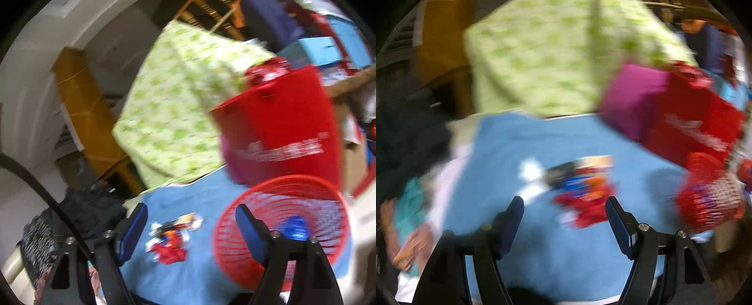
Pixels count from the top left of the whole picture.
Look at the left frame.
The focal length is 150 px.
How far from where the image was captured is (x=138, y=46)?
88.52 inches

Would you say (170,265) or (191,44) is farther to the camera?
(191,44)

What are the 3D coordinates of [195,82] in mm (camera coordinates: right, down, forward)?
(33, -556, 862)

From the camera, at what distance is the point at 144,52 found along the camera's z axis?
101.19 inches

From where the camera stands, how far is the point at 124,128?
1328mm

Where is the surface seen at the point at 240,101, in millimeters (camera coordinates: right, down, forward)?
(103, -130, 263)

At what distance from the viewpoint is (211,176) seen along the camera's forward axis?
2.962ft

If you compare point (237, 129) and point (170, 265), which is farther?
point (170, 265)

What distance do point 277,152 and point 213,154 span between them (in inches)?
31.60

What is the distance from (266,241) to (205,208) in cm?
56.4

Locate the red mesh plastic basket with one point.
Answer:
(282, 187)

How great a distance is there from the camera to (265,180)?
1.238ft

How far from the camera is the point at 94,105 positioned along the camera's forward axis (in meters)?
1.207

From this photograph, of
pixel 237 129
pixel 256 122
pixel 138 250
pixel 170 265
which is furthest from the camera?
pixel 138 250

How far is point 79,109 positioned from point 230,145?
1.564 metres

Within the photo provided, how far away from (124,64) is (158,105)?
2600mm

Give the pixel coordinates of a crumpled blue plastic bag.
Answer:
(295, 227)

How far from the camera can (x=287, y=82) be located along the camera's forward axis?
17.6 cm

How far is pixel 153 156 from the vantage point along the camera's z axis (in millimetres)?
1244
